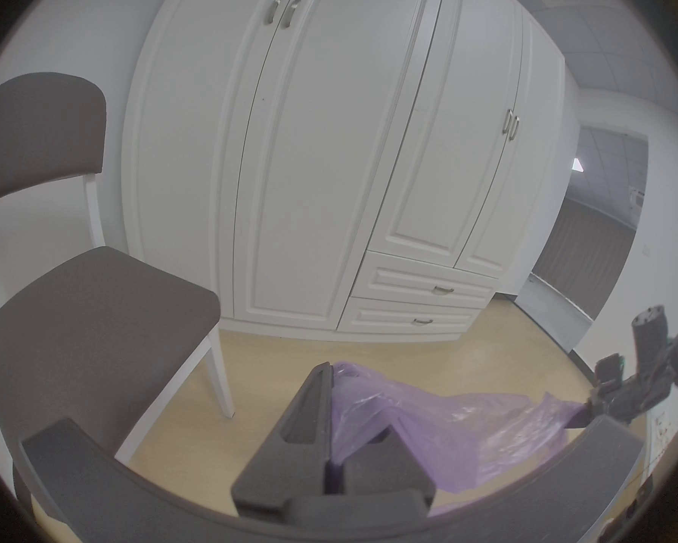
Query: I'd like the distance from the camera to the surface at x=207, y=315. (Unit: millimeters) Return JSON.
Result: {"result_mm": 237}
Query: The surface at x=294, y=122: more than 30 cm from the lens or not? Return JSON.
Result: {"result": true}
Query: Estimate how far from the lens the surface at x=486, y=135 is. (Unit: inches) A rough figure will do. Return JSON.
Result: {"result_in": 19}
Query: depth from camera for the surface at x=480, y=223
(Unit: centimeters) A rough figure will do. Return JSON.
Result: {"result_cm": 65}
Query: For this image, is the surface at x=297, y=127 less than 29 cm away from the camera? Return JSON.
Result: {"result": false}
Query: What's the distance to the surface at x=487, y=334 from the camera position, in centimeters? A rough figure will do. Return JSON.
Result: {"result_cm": 119}
